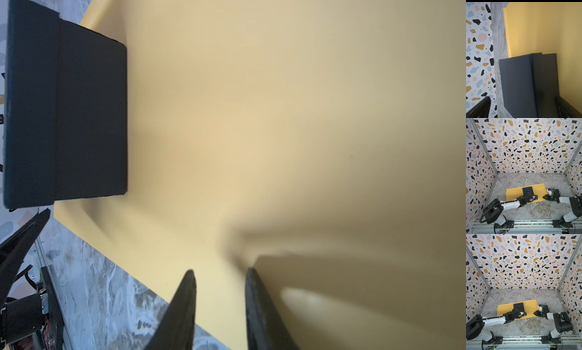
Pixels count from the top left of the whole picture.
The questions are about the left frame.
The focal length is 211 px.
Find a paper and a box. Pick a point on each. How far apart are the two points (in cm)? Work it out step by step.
Paper: at (282, 104), depth ≈ 8.4 cm
Box: at (86, 120), depth ≈ 15.9 cm
Difference in the image plane ≈ 12.6 cm
Depth difference = 15.9 − 8.4 = 7.5 cm
Total distance = √(difference in the image plane² + depth difference²) = √(12.6² + 7.5²) = 14.7 cm
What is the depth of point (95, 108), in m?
0.163
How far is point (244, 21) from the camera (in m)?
0.095
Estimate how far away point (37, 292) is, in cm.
43.0
